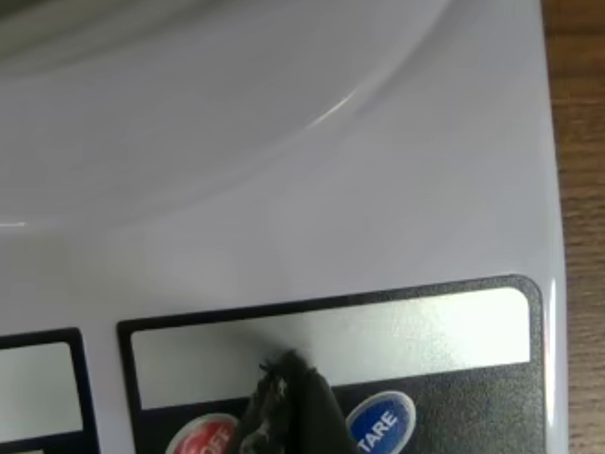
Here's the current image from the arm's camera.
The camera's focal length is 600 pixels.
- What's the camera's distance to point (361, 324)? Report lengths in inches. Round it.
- About 4in from the camera.
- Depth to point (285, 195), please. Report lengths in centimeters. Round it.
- About 9cm.
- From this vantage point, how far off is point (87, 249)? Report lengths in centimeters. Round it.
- Somewhere near 9cm.
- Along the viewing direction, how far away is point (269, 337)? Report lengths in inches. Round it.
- The camera is 4in from point (269, 337).
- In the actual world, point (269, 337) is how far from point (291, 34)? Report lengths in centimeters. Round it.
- I get 5cm.
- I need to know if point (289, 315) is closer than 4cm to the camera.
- No
